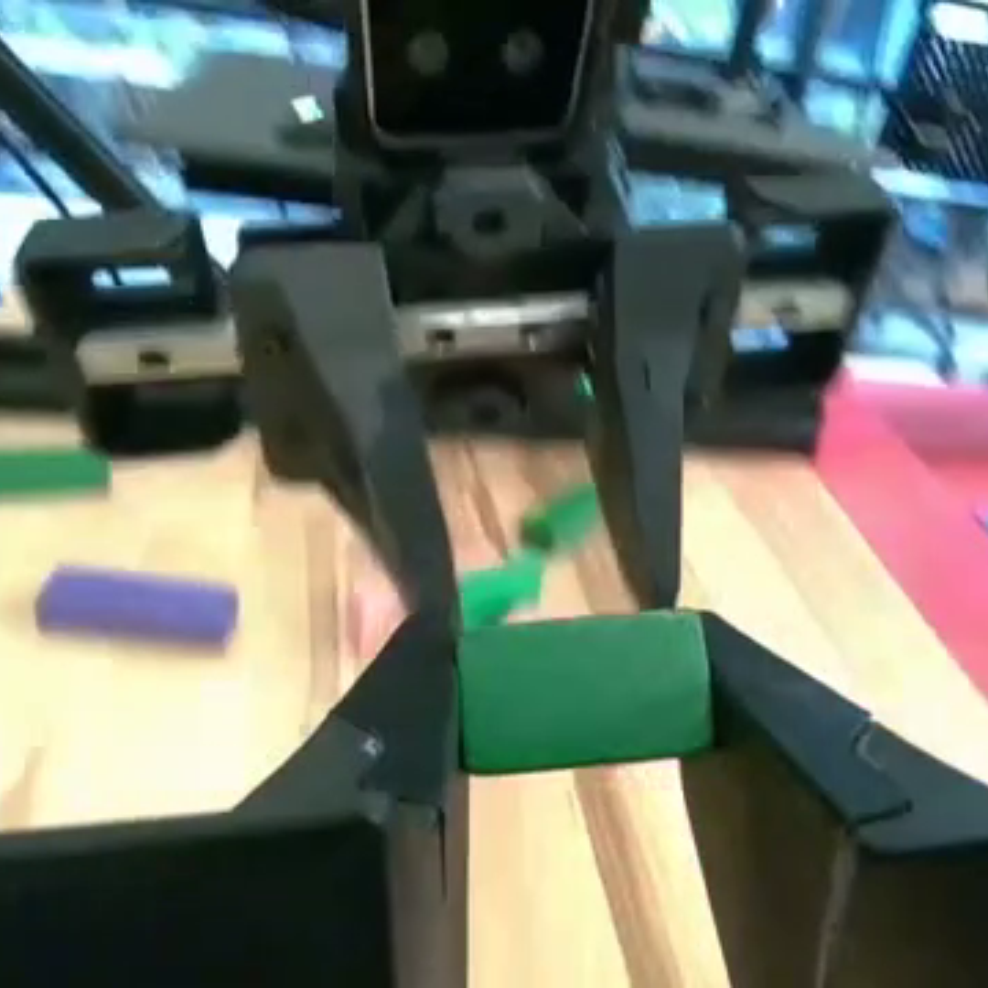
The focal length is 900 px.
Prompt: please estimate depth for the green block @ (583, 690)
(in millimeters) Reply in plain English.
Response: In camera coordinates, the green block @ (583, 690) has a depth of 83 mm.

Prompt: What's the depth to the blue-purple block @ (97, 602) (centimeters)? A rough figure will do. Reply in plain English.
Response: Looking through the camera, the blue-purple block @ (97, 602) is about 36 cm away.

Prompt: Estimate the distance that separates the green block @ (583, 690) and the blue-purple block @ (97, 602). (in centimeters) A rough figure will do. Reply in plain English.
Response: A string stretched from the green block @ (583, 690) to the blue-purple block @ (97, 602) would measure 33 cm.

